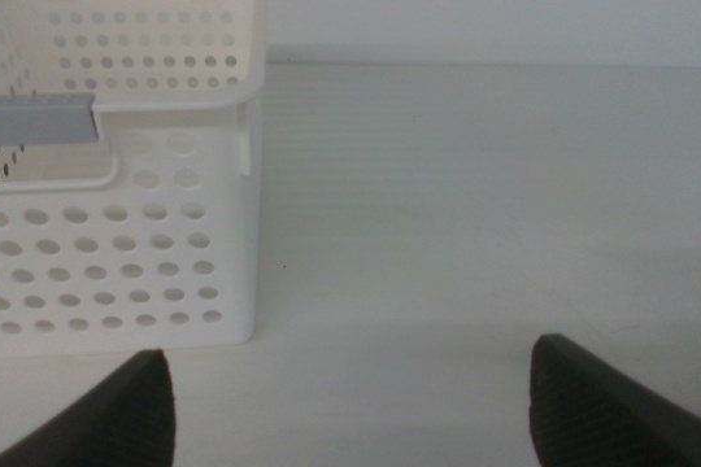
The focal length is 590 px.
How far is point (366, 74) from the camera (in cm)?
58.4
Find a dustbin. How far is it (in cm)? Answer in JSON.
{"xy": [79, 271], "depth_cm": 25.9}
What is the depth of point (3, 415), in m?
0.27
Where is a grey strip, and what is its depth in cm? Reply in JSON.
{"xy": [8, 121], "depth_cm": 19.7}
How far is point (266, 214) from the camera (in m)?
0.39
